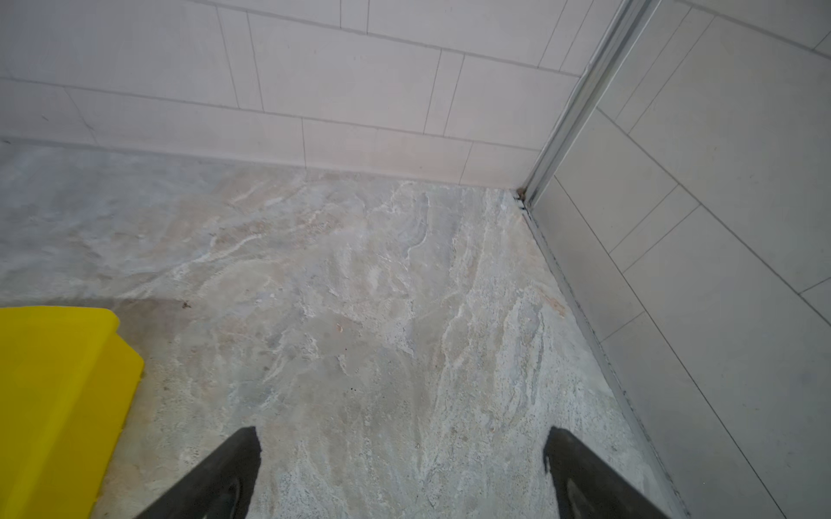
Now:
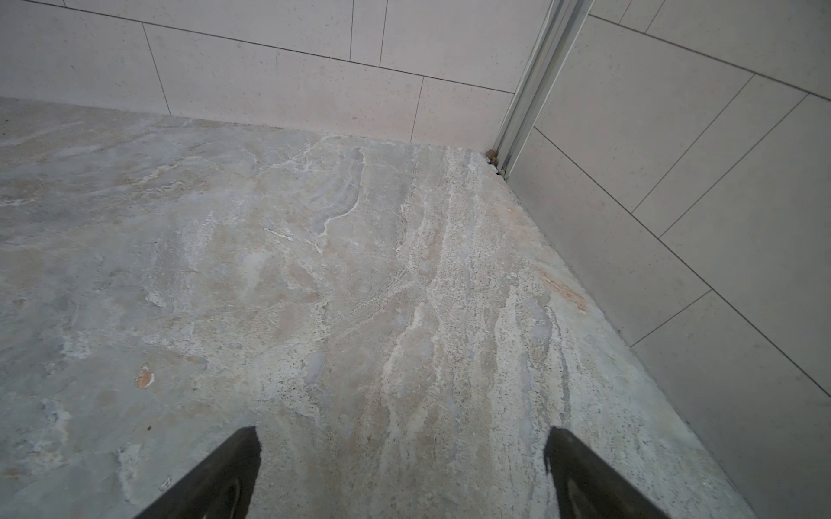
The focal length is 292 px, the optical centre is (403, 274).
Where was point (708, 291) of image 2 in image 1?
[642, 310]
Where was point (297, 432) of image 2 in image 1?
[404, 359]
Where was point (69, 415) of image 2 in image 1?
[316, 340]
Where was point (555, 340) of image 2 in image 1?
[539, 331]
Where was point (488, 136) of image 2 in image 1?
[520, 177]
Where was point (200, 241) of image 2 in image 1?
[346, 261]
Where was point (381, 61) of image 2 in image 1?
[444, 134]
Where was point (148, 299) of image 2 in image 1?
[330, 291]
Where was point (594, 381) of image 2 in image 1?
[558, 355]
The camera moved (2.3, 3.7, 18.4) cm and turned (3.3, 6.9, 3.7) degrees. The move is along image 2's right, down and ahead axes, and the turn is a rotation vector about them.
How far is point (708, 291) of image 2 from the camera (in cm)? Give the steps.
Match in image 1: (642, 310)
Lens distortion: small
Corrected for the turn = (642, 310) rotated by (-3.3, -6.9, -3.7) degrees = (592, 310)
Disparity in x = 592 − 708 = -116 px
Pixels from centre = 592 − 403 = 189 px
Depth = (focal length × move right − pixels from centre × move ahead) / disparity = (292 × 2.3 − 189 × 18.4) / (-116) = (671.6 − 3477.6) / (-116) = -2806 / (-116) = 24.2 cm
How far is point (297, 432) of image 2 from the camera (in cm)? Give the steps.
Match in image 1: (404, 359)
Lens distortion: small, but non-square pixels can throw off triangulation
Depth by eye ≈ 15.5 cm
